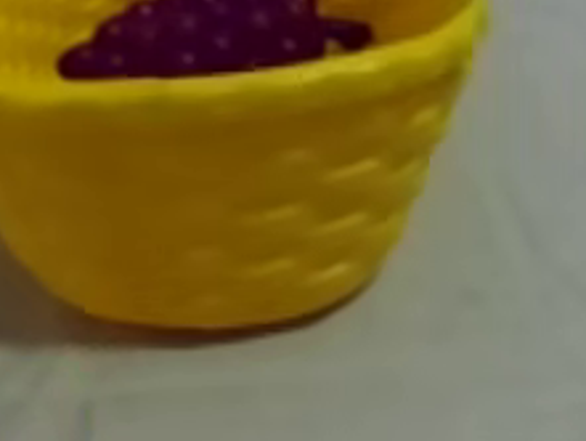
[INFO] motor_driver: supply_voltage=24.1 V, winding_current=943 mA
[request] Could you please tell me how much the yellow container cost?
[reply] Sorry, the photo can't show its price.
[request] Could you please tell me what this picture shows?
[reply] The picture shows a yellow basket with a woven texture, holding a bumpy dark purple object that looks like a toy bunch of grapes.
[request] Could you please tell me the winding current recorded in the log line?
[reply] The recorded winding current is 943 mA.
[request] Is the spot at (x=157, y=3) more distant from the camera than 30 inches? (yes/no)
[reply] No
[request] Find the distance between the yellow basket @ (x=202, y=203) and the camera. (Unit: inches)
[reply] It's about 12.3 inches away.
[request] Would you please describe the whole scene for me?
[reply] A yellow container with a woven-look pattern stands on a pale greyish surface, with a bumpy dark purple item inside it. The image is rather blurry, and the container is cut off at the left and top edges. The rest of the visible surface is mostly plain.
